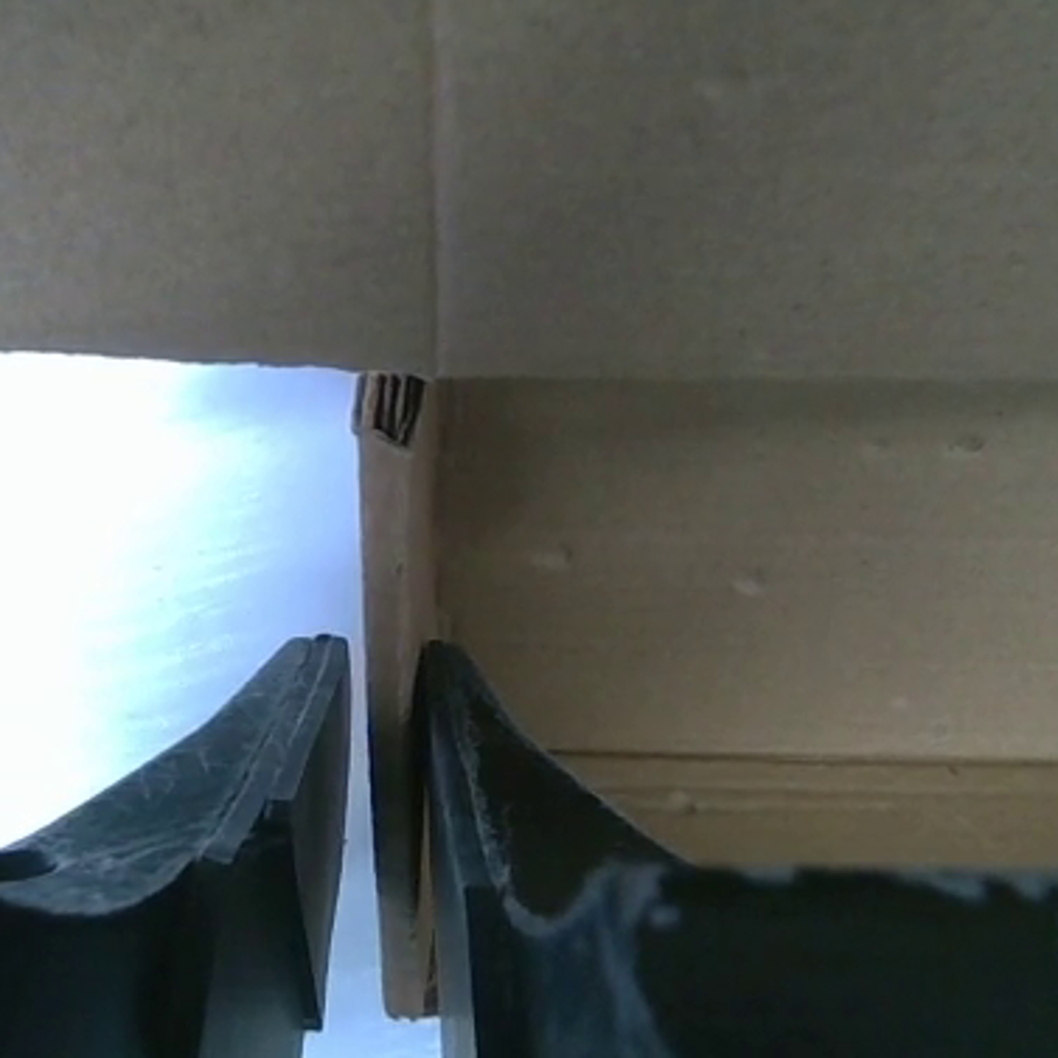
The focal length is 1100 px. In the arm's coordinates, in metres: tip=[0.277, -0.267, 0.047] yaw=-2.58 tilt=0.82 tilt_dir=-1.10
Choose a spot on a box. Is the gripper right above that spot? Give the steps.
Box: pixel (854, 133)
Spot straight below the gripper: (382, 654)
Error right in the picture ≈ 0.022 m
Error up in the picture ≈ 0.046 m
Picture right, in the arm's axes = (cos(yaw), sin(yaw)) = (cos(-2.58), sin(-2.58)) = (-0.846, -0.533)
Picture up, in the arm's axes = (-sin(yaw), cos(yaw)) = (0.533, -0.846)
Move = error right * picture right + error up * picture up = 0.022 * (-0.846, -0.533) + 0.046 * (0.533, -0.846) = (0.006, -0.051) m
New position = tip + move = (0.277, -0.267) + (0.006, -0.051) = (0.283, -0.318) m
Distance to move = sqrt(0.006^2 + (-0.051)^2) = 0.051 m
Lined up (within 0.02 m)? 0.051 >= 0.02, so no
